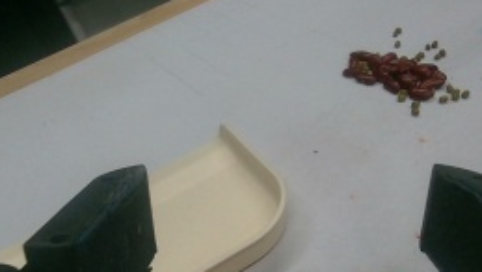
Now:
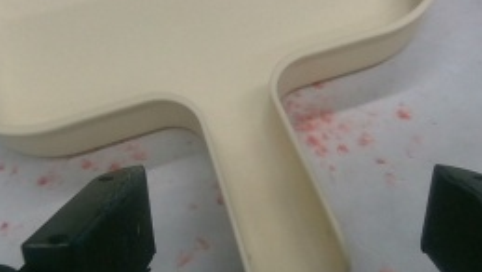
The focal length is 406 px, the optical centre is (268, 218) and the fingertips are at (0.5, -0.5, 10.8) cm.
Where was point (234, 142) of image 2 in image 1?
out of view
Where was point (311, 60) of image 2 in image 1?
out of view
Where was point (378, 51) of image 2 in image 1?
[262, 247]
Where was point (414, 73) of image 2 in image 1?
[291, 256]
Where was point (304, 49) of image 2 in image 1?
[201, 266]
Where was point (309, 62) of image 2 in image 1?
out of view
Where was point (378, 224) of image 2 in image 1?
out of view
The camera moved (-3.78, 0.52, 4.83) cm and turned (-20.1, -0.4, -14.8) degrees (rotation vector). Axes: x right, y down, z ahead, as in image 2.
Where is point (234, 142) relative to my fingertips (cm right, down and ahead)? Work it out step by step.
Same point in image 1: out of view, so can't triangulate
Estimated depth ≈ 14.3 cm
Right of the camera = (x − centre x) × depth ÷ focal length = (234 − 268) × 14.3 ÷ 406 = -1.2 cm
Down from the camera = (y − centre y) × depth ÷ focal length = (142 − 218) × 14.3 ÷ 406 = -2.7 cm
Offset = (right, down, depth) − fingertips = (-1.2, -2.7, 14.3) − (0.5, -0.5, 10.8) = (-1.7, -2.2, 3.5) cm
Between the fingers? no
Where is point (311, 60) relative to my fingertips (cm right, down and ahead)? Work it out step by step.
Same point in image 1: out of view, so can't triangulate
Estimated depth ≈ 13.9 cm
Right of the camera = (x − centre x) × depth ÷ focal length = (311 − 268) × 13.9 ÷ 406 = 1.5 cm
Down from the camera = (y − centre y) × depth ÷ focal length = (60 − 218) × 13.9 ÷ 406 = -5.4 cm
Offset = (right, down, depth) − fingertips = (1.5, -5.4, 13.9) − (0.5, -0.5, 10.8) = (1.0, -4.9, 3.1) cm
Between the fingers? no
